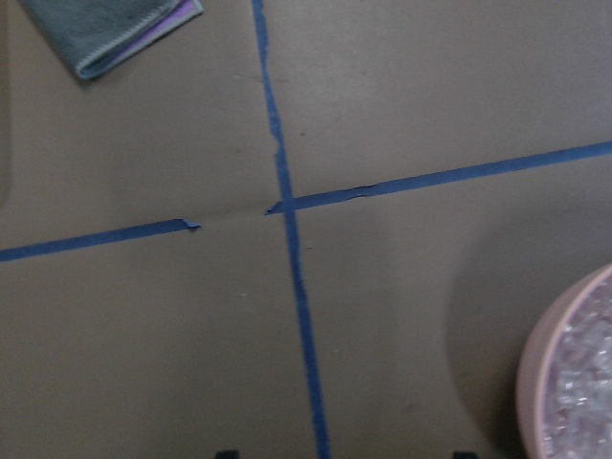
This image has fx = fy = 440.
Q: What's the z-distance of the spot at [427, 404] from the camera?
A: Estimated at 337 mm.
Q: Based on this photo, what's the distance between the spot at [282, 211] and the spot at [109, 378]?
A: Close to 188 mm.
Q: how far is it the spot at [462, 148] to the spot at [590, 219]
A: My estimate is 116 mm.
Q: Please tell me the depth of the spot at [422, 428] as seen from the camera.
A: I'd estimate 335 mm.
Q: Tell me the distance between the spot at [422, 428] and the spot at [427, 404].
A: It's about 18 mm.
